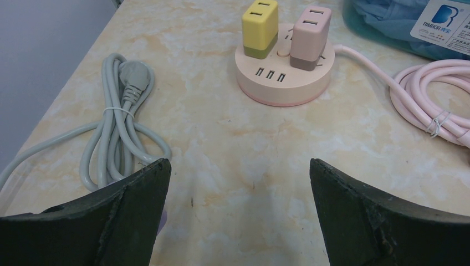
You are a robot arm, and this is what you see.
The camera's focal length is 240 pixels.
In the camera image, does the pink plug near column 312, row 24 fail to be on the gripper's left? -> yes
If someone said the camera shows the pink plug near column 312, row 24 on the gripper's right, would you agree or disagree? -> agree
